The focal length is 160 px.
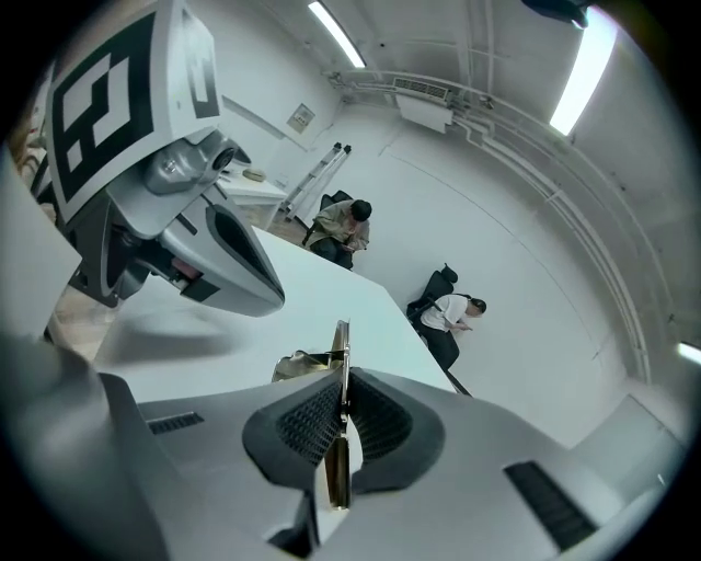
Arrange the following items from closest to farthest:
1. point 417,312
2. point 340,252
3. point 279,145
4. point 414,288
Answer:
1. point 340,252
2. point 417,312
3. point 414,288
4. point 279,145

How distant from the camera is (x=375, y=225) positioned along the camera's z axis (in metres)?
2.517

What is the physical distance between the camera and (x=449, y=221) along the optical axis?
2016mm

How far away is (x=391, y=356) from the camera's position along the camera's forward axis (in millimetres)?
338

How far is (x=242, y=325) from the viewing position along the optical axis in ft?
0.610

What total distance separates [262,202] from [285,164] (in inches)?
132.49

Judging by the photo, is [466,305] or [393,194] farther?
[393,194]

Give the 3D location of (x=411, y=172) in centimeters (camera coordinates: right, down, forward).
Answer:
(93.9, -175.1, 218.9)

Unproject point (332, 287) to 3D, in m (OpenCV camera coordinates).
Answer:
(-0.045, 0.006, 0.401)

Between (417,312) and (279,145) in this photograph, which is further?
(279,145)

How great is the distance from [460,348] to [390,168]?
2978 millimetres

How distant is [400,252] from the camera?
2.373m

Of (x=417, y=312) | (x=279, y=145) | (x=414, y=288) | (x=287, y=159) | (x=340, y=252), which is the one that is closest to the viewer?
(x=340, y=252)

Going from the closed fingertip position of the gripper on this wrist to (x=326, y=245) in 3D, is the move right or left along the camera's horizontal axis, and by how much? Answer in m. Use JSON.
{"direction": "left", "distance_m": 0.213}

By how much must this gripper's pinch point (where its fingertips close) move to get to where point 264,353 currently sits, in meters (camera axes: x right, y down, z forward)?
(-0.098, 0.030, 0.074)

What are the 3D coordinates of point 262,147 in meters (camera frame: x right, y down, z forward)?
(-1.747, -2.727, 2.466)

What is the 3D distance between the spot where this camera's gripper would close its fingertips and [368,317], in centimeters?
30.2

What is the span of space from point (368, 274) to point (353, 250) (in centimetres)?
105.1

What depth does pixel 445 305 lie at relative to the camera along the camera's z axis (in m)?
1.680

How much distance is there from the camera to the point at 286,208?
3202 mm

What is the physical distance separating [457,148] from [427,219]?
4.250ft

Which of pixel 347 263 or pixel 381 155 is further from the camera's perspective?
pixel 381 155

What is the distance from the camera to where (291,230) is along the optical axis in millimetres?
2739

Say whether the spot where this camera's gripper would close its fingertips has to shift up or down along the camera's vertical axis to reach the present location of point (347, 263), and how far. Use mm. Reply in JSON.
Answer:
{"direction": "up", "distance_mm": 272}

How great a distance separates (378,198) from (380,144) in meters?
1.089

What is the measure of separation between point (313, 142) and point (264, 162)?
1175 mm

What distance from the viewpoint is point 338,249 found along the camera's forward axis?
5.131 feet
